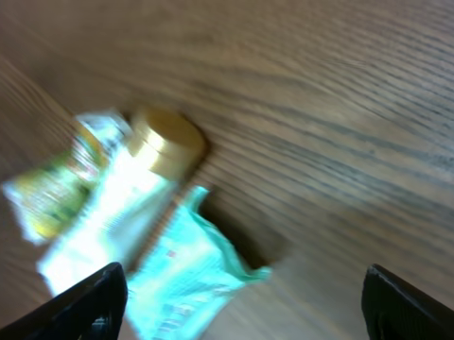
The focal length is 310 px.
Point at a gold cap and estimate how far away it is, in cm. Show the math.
Position in the image: (165, 142)
Edges: (133, 117), (193, 165)
Size in the image = √((193 − 133)² + (165 − 117)²) = 77 px
Physical size ≈ 5.0 cm
Depth = focal length × physical size / size in the image = 310 × 5.0 / 77 = 20.1 cm
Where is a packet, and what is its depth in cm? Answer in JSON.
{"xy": [191, 275], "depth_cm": 19.8}
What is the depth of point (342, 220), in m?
0.189
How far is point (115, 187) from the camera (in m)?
0.204
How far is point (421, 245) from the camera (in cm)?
17.1
